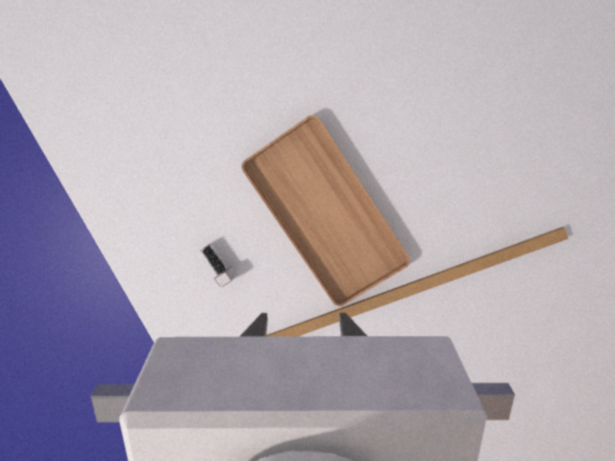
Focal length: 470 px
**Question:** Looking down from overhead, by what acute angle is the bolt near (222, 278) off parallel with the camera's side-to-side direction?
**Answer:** 57 deg.

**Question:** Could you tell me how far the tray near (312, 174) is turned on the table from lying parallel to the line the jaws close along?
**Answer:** 56 deg.

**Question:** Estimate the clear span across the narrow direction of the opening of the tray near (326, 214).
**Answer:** 7.7 cm.

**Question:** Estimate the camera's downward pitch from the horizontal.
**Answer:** 78 deg.

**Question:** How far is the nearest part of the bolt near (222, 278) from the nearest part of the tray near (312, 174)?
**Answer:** 6.0 cm.

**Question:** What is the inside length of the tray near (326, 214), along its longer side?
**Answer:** 15.6 cm.

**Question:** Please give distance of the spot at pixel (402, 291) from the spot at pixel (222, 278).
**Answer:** 16.6 cm.

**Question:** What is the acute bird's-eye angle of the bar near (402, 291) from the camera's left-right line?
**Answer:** 23 deg.

